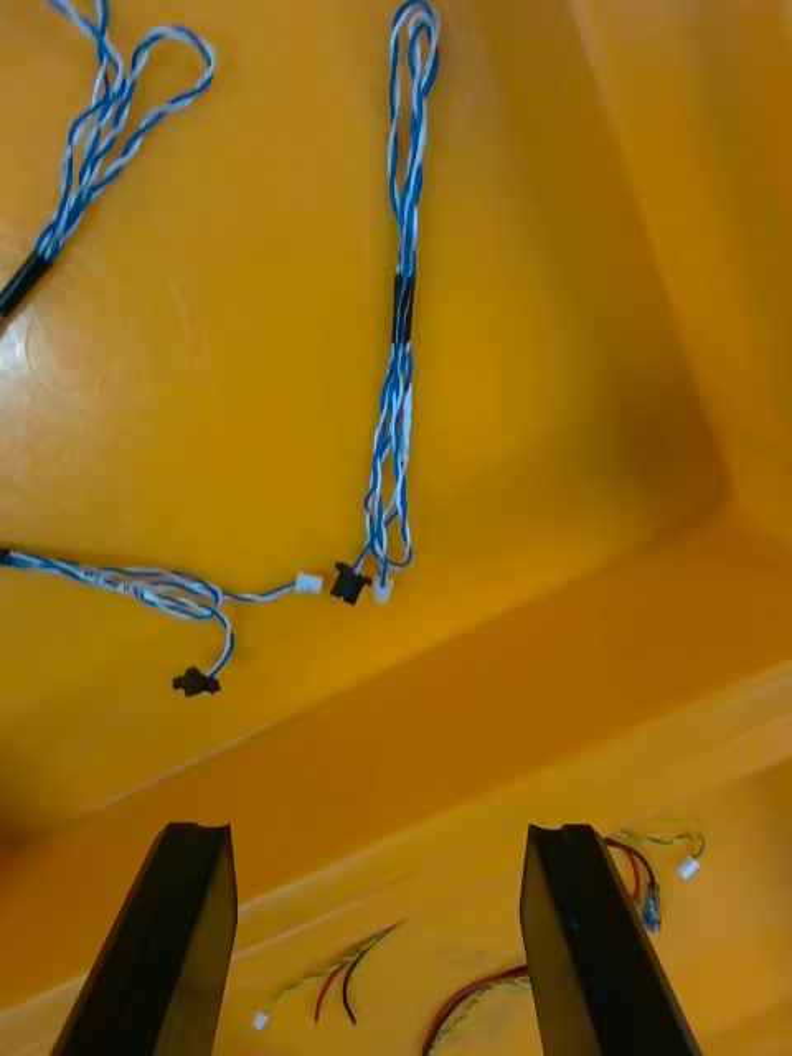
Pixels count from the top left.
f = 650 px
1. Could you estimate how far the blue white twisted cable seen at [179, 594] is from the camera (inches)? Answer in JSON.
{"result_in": 8.0}
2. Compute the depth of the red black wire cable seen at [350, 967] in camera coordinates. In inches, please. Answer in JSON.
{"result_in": 10.9}
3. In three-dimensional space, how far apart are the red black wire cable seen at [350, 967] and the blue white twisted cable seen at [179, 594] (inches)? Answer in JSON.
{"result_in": 7.5}
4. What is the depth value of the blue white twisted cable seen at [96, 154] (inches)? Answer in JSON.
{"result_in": 6.2}
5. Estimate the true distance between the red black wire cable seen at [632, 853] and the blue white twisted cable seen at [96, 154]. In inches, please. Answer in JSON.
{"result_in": 11.8}
